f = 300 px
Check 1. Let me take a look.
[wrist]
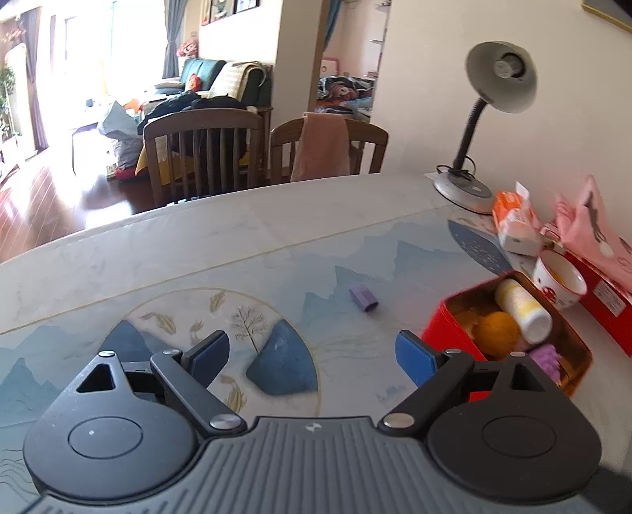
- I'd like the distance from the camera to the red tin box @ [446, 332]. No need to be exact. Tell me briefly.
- Close to 28 centimeters.
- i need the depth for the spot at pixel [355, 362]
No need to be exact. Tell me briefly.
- I'd say 29 centimeters.
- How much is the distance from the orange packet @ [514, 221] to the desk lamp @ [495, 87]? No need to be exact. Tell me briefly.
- Estimated: 25 centimeters.
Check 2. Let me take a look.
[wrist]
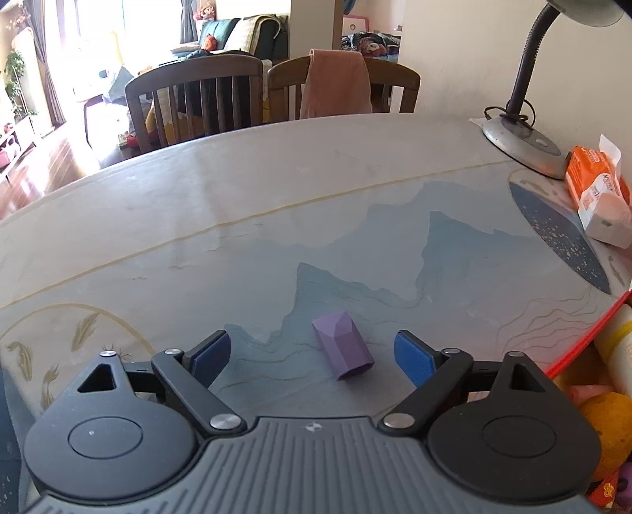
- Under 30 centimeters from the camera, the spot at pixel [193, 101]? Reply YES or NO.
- NO
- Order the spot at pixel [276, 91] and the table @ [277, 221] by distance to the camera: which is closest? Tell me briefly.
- The table @ [277, 221] is in front.
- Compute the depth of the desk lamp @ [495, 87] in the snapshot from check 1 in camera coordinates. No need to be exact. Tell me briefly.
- Maybe 39 centimeters.
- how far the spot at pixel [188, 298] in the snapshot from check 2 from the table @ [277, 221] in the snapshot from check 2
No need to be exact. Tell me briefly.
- Around 9 centimeters.
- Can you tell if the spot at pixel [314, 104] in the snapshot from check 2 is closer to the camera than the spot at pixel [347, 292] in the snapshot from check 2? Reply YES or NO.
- NO
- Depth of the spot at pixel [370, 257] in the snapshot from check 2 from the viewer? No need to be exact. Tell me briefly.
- 21 centimeters from the camera.
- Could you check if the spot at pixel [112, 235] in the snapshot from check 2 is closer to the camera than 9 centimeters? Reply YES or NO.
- NO
